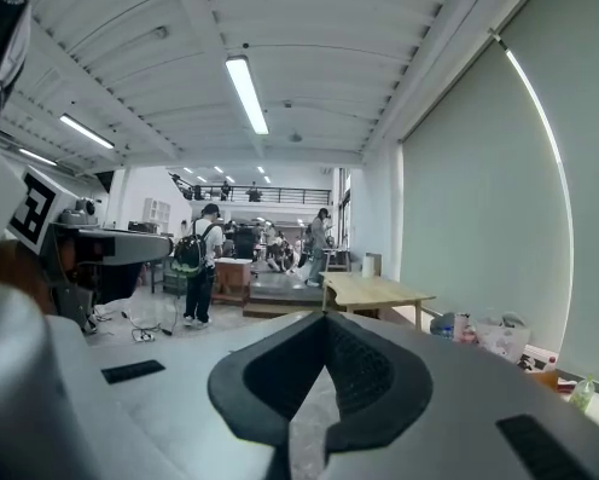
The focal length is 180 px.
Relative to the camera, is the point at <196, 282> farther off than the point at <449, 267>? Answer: yes
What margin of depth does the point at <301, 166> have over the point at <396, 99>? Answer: ~181cm
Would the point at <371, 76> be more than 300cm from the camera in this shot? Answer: no
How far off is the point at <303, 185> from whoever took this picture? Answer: ~495cm
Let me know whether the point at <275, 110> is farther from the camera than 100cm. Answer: yes
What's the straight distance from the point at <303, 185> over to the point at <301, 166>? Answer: ~160cm
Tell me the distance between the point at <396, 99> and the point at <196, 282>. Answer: ~329cm
